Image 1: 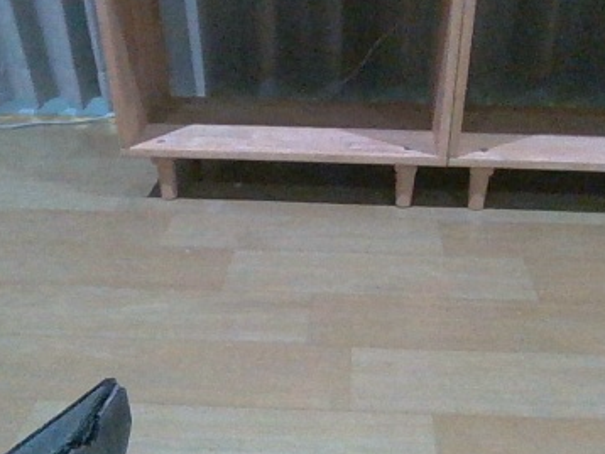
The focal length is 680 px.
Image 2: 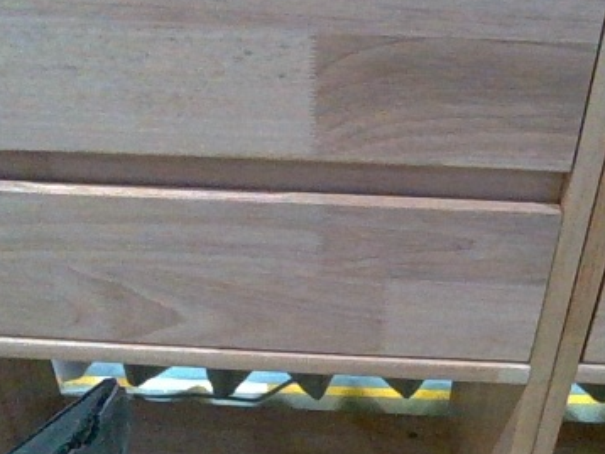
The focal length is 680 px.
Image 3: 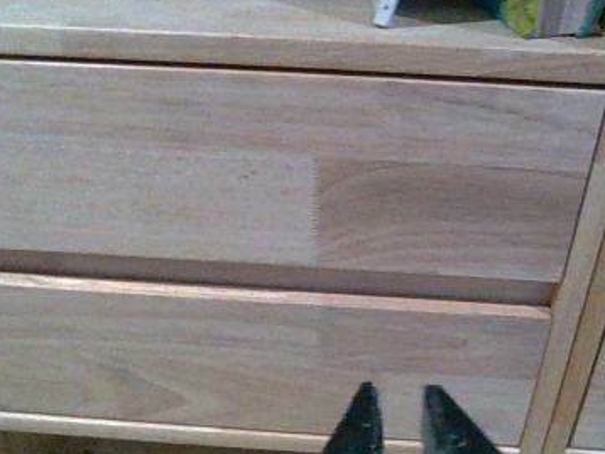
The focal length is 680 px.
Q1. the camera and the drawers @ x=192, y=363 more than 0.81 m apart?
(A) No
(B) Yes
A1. (A)

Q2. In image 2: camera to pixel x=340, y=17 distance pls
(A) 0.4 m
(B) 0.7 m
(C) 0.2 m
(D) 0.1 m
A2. (A)

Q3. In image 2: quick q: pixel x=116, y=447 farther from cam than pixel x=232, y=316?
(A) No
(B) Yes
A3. (A)

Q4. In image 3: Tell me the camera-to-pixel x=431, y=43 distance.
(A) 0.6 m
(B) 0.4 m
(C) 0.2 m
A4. (B)

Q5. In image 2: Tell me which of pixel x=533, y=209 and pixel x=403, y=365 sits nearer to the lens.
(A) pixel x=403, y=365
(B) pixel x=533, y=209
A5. (B)

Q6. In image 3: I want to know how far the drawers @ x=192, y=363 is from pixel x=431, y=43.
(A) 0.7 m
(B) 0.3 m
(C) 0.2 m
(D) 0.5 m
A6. (B)

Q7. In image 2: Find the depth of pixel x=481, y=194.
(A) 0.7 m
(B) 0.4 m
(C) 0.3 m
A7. (B)

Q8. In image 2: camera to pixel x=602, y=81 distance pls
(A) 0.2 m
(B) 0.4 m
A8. (B)

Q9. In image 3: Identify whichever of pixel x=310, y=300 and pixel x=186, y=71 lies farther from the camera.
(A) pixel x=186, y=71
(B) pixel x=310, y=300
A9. (B)

